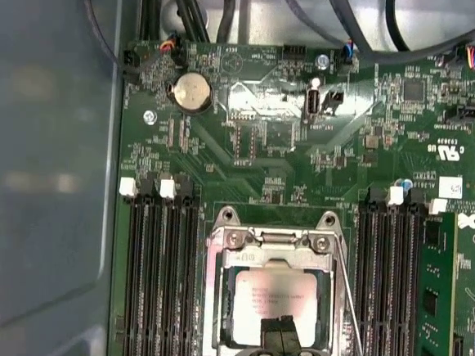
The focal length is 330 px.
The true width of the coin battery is 2.2 cm.
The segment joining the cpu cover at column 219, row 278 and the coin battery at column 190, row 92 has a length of 10.2 cm.
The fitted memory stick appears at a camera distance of 15.8 cm.
